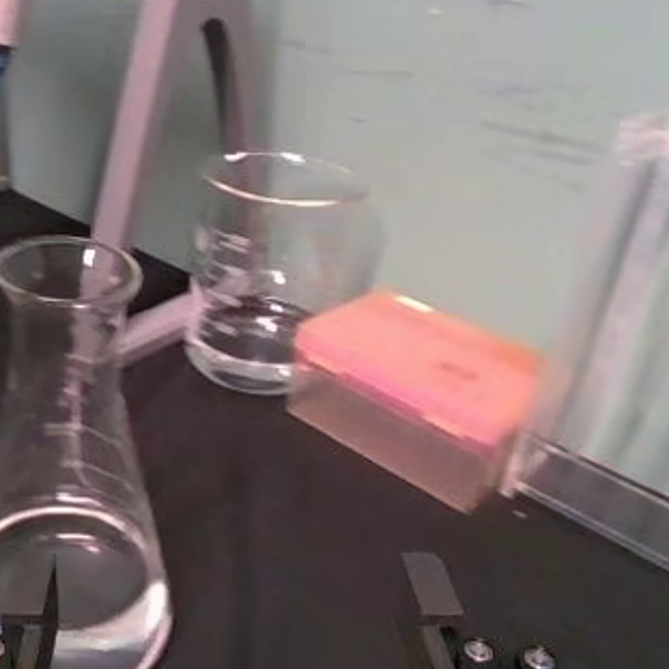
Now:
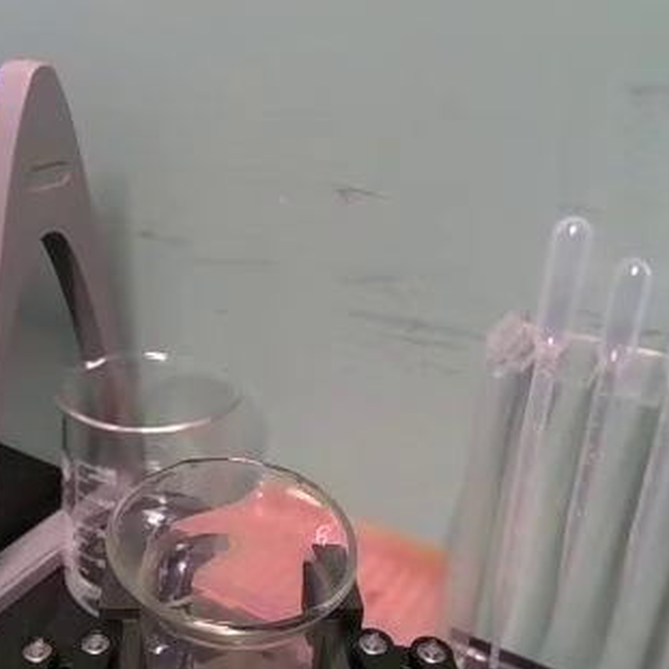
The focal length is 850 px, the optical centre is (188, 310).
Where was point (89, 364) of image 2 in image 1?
[229, 157]
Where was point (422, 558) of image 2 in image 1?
[521, 355]
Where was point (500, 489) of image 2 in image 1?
[607, 294]
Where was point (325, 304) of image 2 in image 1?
[462, 114]
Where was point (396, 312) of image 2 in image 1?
[531, 124]
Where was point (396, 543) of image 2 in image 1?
[498, 342]
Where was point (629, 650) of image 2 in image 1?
out of view
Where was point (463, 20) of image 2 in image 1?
out of view
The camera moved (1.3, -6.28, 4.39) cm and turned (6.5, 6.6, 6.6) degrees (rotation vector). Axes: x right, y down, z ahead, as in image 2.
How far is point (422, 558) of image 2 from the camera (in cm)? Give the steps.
Match in image 1: (521, 355)
Lens distortion: small
Corrected for the turn = (521, 355) rotated by (-6.5, -6.6, -6.6) degrees = (424, 417)
Disparity in y = 417 − 558 = -141 px
Pixels from centre = 417 − 310 = 107 px
Depth = (focal length × move down − pixels from centre × move ahead) / disparity = (850 × (-6.28) − 107 × 4.39) / (-141) = (-5338 − 469.73) / (-141) = -5807.73 / (-141) = 41.2 cm
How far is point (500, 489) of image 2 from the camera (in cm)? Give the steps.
Match in image 1: (607, 294)
Lens distortion: small
Corrected for the turn = (607, 294) rotated by (-6.5, -6.6, -6.6) degrees = (493, 349)
Disparity in y = 349 − 489 = -140 px
Pixels from centre = 349 − 310 = 39 px
Depth = (focal length × move down − pixels from centre × move ahead) / disparity = (850 × (-6.28) − 39 × 4.39) / (-140) = (-5338 − 171.21) / (-140) = -5509.21 / (-140) = 39.4 cm
